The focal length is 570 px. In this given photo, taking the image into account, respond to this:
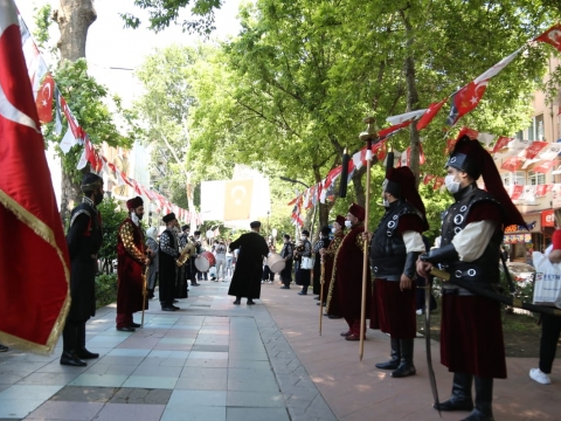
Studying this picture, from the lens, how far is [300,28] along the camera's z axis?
61.1ft

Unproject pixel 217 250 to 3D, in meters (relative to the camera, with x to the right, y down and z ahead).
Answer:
(-2.88, 1.85, 26.35)

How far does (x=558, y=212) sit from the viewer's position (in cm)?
587

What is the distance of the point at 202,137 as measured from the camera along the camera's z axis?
25.7 metres

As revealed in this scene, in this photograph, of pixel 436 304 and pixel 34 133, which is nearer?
pixel 34 133

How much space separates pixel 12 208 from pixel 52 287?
415 mm

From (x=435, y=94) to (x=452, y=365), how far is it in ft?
42.5

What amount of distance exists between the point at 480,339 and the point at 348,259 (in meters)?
4.48

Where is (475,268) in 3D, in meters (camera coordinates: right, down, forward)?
(1.48, 0.44, 4.44)

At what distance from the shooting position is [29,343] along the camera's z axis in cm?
265

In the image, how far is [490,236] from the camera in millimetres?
4433

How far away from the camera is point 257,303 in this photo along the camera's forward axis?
14.3 m

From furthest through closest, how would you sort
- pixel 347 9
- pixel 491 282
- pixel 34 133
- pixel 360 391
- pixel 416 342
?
1. pixel 347 9
2. pixel 416 342
3. pixel 360 391
4. pixel 491 282
5. pixel 34 133

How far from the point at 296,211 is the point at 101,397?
20.4 metres

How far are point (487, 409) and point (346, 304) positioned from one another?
13.9 feet

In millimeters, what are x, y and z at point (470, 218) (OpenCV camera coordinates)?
(1428, 57, 4384)

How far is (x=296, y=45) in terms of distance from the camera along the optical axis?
1924 cm

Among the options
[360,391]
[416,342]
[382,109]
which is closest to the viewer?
[360,391]

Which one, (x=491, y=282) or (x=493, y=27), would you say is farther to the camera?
(x=493, y=27)

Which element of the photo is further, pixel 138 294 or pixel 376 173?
pixel 376 173

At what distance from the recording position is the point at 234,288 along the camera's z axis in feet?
46.4

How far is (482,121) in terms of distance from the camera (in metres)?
19.9

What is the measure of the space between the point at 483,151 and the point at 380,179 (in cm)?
2070
